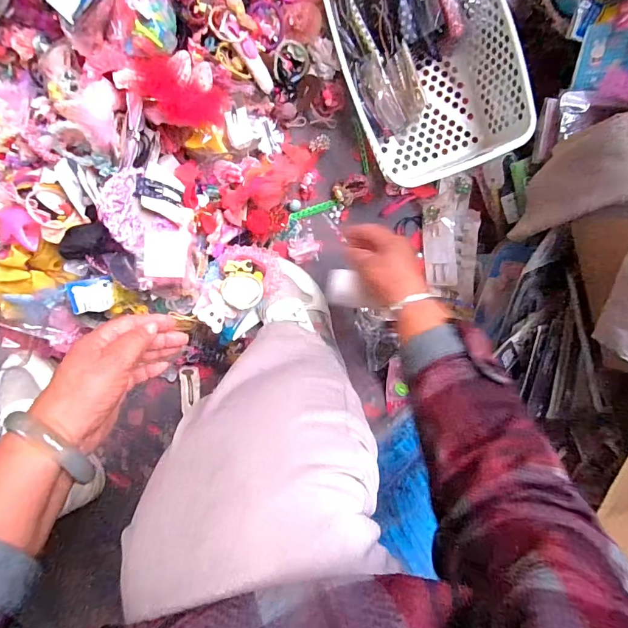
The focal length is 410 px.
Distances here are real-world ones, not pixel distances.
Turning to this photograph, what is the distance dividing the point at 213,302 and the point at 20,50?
0.404 meters

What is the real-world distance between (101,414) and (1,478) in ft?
0.221

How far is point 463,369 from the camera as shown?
361 millimetres

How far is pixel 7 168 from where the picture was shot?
0.502 meters

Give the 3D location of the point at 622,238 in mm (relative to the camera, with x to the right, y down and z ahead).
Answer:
(313, -78, 415)

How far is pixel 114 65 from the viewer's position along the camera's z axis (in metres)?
0.449

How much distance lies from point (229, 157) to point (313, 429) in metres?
0.406

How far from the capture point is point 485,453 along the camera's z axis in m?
0.328

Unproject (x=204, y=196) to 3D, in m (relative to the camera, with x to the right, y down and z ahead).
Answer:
(-0.144, -0.156, 0.525)

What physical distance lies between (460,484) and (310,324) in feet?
0.938

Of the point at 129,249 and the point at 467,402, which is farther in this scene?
the point at 129,249

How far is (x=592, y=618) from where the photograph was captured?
147 mm

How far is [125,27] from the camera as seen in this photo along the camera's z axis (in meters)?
0.434

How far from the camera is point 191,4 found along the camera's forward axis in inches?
18.50

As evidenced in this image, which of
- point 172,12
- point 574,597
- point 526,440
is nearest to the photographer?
point 574,597

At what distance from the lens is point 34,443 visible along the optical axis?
290 millimetres

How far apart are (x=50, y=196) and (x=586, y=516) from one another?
0.599 meters

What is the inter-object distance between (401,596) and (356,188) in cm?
51.2

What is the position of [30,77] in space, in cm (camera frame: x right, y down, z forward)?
(-36.9, -30.9, 50.4)

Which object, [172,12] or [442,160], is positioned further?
[442,160]

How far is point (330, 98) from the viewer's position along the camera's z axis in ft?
1.800

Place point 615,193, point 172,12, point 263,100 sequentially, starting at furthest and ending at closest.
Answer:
point 263,100 > point 172,12 > point 615,193
